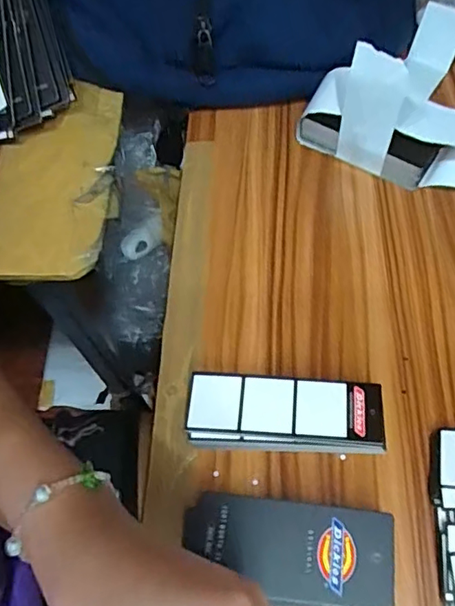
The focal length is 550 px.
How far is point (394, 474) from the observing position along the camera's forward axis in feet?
1.096

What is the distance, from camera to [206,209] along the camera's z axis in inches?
17.58

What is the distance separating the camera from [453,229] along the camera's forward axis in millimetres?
425

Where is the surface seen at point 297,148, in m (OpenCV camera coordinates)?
(0.062, -0.135, 0.475)

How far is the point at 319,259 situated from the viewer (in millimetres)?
427

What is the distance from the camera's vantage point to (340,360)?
14.79 inches

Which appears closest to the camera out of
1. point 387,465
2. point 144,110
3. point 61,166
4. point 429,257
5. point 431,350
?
point 387,465

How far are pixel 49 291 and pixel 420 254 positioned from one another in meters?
0.368

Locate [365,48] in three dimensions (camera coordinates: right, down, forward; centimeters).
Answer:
(9.6, -17.6, 37.3)

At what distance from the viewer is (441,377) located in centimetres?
36.2

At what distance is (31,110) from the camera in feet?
1.511

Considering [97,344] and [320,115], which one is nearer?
[320,115]

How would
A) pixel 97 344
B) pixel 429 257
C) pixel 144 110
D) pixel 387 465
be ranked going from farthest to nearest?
pixel 97 344 > pixel 144 110 > pixel 429 257 > pixel 387 465

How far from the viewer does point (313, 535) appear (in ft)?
0.966

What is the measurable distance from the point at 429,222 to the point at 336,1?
0.734ft

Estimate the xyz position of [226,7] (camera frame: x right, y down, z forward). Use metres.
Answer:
(0.001, -0.239, 0.446)

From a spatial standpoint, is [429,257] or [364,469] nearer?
[364,469]

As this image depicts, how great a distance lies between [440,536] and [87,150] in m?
0.394

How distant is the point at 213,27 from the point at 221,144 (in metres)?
0.091

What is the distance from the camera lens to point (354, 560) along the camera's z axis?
0.289m

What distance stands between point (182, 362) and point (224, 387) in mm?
47

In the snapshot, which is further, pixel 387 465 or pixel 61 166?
pixel 61 166

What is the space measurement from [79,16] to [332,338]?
391mm
